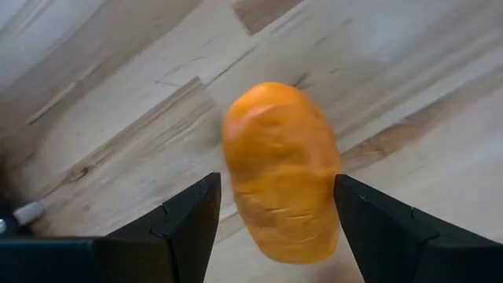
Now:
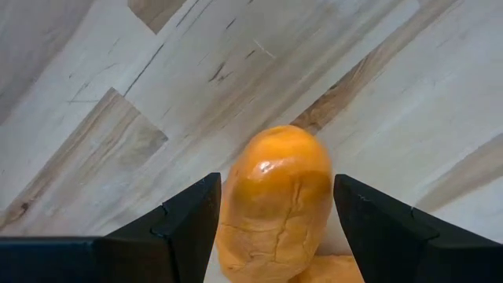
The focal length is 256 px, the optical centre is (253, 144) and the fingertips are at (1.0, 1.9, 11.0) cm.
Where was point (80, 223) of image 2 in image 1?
[130, 197]
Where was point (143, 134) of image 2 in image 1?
[212, 126]
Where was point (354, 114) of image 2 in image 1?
[424, 149]
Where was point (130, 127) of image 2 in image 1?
[203, 117]
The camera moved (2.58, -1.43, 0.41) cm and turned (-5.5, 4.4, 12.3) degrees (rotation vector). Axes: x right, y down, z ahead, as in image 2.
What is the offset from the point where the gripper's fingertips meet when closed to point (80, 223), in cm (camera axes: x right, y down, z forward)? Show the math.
Match in image 1: (130, 197)
Lens distortion: small
With the camera's turn undone = (130, 197) rotated by (5.5, -4.4, -12.3) degrees = (120, 201)
Disparity in x = 120 − 80 = 40 px
Pixels from centre = 120 − 253 = -133 px
Depth = (focal length × move right − pixels from centre × move ahead) ÷ disparity = (256 × 2.58 − (-133) × 0.41) ÷ 40 = (660.48 − (-54.53)) ÷ 40 = 715.01 ÷ 40 = 17.9 cm
Right of the camera ≈ -12.3 cm
Down from the camera ≈ 5.6 cm
Offset = (right, down, depth) − fingertips = (-12.3, 5.6, 17.9) − (1.0, 1.9, 11.0) = (-13.3, 3.7, 6.9) cm
Between the fingers? no
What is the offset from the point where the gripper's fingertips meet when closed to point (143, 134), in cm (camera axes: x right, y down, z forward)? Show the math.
Match in image 1: (212, 126)
Lens distortion: small
With the camera's turn undone = (212, 126) rotated by (5.5, -4.4, -12.3) degrees = (186, 112)
Disparity in x = 186 − 143 = 43 px
Pixels from centre = 186 − 253 = -67 px
Depth = (focal length × move right − pixels from centre × move ahead) ÷ disparity = (256 × 2.58 − (-67) × 0.41) ÷ 43 = (660.48 − (-27.47)) ÷ 43 = 687.95 ÷ 43 = 16.0 cm
Right of the camera = (x − centre x) × depth ÷ focal length = (143 − 253) × 16.0 ÷ 256 = -6.9 cm
Down from the camera = (y − centre y) × depth ÷ focal length = (134 − 144) × 16.0 ÷ 256 = -0.6 cm
Offset = (right, down, depth) − fingertips = (-6.9, -0.6, 16.0) − (1.0, 1.9, 11.0) = (-7.9, -2.5, 5.0) cm
Between the fingers? no
